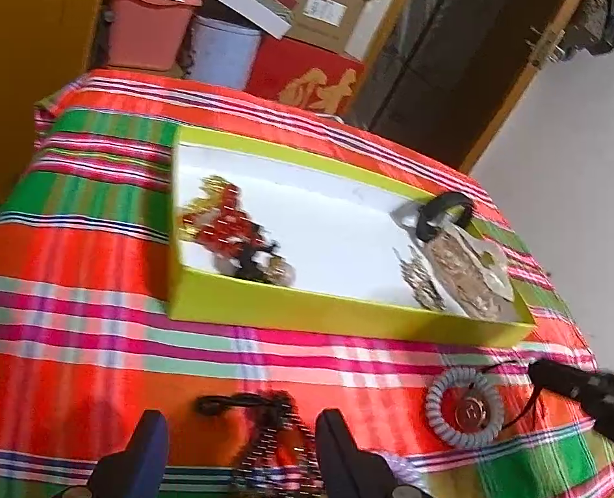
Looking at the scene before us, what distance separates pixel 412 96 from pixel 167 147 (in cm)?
195.8

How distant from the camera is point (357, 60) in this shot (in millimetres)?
1267

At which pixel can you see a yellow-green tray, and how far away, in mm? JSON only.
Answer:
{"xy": [313, 315], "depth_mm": 201}

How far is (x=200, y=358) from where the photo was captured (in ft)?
0.562

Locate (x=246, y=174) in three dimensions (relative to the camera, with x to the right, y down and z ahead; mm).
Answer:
(-45, -58, 302)

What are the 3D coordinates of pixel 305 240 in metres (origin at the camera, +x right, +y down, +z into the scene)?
(-0.001, -0.006, 0.274)

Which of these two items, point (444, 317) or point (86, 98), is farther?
point (86, 98)

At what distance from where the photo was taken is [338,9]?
3.558 feet

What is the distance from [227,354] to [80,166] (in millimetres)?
167

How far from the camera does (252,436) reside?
0.153 metres

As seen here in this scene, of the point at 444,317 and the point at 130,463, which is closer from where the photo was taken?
the point at 130,463

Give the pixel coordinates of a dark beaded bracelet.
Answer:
(278,472)

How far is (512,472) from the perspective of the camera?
0.205 metres

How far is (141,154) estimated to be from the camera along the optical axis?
0.275 meters

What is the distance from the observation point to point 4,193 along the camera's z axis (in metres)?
0.672

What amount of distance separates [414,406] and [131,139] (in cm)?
27.5

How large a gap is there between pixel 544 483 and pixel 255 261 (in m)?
0.251

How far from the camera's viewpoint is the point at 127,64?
82.8 centimetres

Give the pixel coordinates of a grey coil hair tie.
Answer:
[464, 410]

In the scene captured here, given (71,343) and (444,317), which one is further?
(444,317)
